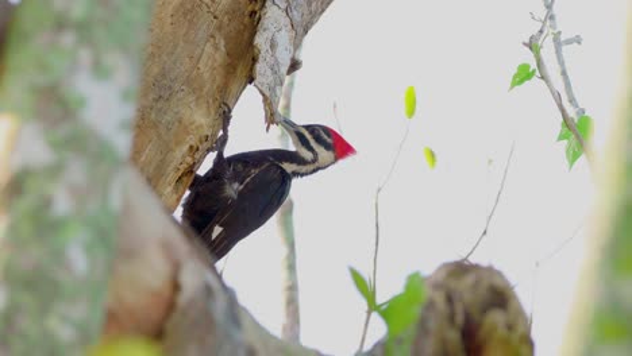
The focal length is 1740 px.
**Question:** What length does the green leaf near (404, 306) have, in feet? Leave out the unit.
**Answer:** 0.3

